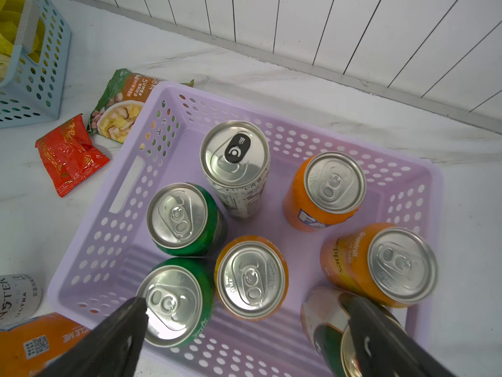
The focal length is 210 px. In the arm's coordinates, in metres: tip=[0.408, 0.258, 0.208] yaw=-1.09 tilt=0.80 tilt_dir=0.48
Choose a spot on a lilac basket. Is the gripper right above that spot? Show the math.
Lilac basket: pixel (113, 254)
Spot straight below the gripper: (250, 292)
Gap right in the image ≈ -0.172 m
Gap up in the image ≈ 0.031 m
Image right, in the arm's axes = (cos(yaw), sin(yaw)) = (cos(-1.09), sin(-1.09)) = (0.462, -0.887)
Image up, in the arm's axes = (-sin(yaw), cos(yaw)) = (0.887, 0.462)
Move = gap right × image right + gap up × image up = -0.172 × (0.462, -0.887) + 0.031 × (0.887, 0.462) = (-0.052, 0.167) m
New position = tip + move = (0.408, 0.258) + (-0.052, 0.167) = (0.356, 0.425) m
Length of the move = √((-0.052)² + 0.167²) = 0.175 m
Lined up (within 0.02 m)? 0.175 ≥ 0.02, so no
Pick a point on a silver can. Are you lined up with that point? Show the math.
Silver can: pixel (234, 151)
Spot straight below the gripper: (250, 292)
Gap right in the image ≈ -0.014 m
Gap up in the image ≈ 0.100 m
Image right, in the arm's axes = (cos(yaw), sin(yaw)) = (cos(-1.09), sin(-1.09)) = (0.462, -0.887)
Image up, in the arm's axes = (-sin(yaw), cos(yaw)) = (0.887, 0.462)
Move = gap right × image right + gap up × image up = -0.014 × (0.462, -0.887) + 0.100 × (0.887, 0.462) = (0.082, 0.059) m
New position = tip + move = (0.408, 0.258) + (0.082, 0.059) = (0.490, 0.317) m
Length of the move = √(0.082² + 0.059²) = 0.101 m
Lined up (within 0.02 m)? 0.101 ≥ 0.02, so no
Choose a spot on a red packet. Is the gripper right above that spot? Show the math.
Red packet: pixel (71, 157)
Spot straight below the gripper: (250, 292)
Gap right in the image ≈ -0.268 m
Gap up in the image ≈ 0.160 m
Image right, in the arm's axes = (cos(yaw), sin(yaw)) = (cos(-1.09), sin(-1.09)) = (0.462, -0.887)
Image up, in the arm's axes = (-sin(yaw), cos(yaw)) = (0.887, 0.462)
Move = gap right × image right + gap up × image up = -0.268 × (0.462, -0.887) + 0.160 × (0.887, 0.462) = (0.018, 0.312) m
New position = tip + move = (0.408, 0.258) + (0.018, 0.312) = (0.426, 0.570) m
Length of the move = √(0.018² + 0.312²) = 0.313 m
Lined up (within 0.02 m)? 0.313 ≥ 0.02, so no
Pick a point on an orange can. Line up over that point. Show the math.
Orange can: pixel (326, 193)
Spot straight below the gripper: (250, 292)
Gap right in the image ≈ 0.067 m
Gap up in the image ≈ 0.076 m
Image right, in the arm's axes = (cos(yaw), sin(yaw)) = (cos(-1.09), sin(-1.09)) = (0.462, -0.887)
Image up, in the arm's axes = (-sin(yaw), cos(yaw)) = (0.887, 0.462)
Move = gap right × image right + gap up × image up = 0.067 × (0.462, -0.887) + 0.076 × (0.887, 0.462) = (0.098, -0.024) m
New position = tip + move = (0.408, 0.258) + (0.098, -0.024) = (0.506, 0.234) m
Length of the move = √(0.098² + (-0.024)²) = 0.101 m
Lined up to begin with (within 0.02 m)? 0.101 ≥ 0.02, so no
